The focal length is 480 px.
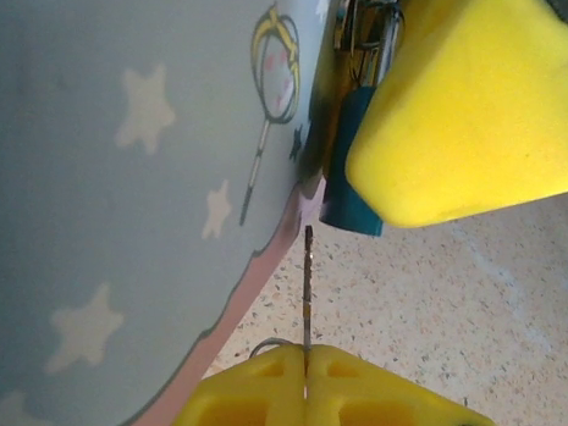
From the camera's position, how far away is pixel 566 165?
0.210 feet

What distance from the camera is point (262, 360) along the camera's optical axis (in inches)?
3.30

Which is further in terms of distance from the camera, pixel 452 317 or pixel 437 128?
pixel 452 317

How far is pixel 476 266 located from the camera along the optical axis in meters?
0.314

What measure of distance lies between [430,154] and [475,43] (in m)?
0.016

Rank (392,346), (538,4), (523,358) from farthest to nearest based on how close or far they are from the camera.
(523,358), (392,346), (538,4)

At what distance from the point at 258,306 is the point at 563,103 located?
0.486 ft

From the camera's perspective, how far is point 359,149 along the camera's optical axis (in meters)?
0.073

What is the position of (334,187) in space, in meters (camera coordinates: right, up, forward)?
(0.009, 0.005, 0.084)

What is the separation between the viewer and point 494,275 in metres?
0.320

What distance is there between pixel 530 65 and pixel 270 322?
149mm

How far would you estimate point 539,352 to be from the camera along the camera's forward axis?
0.969 ft

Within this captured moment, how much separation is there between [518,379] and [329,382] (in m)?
0.237

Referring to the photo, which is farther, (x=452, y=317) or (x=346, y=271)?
(x=452, y=317)

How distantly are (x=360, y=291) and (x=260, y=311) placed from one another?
6.3 cm

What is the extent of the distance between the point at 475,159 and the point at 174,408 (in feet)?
0.177

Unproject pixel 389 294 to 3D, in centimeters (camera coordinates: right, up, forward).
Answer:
(5.4, -4.2, 24.3)

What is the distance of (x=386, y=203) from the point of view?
7.4 cm

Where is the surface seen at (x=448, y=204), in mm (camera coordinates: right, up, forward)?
(25, 1, 71)

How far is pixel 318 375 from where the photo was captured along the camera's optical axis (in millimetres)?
78

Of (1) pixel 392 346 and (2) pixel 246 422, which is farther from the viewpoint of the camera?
(1) pixel 392 346

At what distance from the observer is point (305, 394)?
0.239 feet

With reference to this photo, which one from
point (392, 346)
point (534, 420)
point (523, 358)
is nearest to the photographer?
point (392, 346)
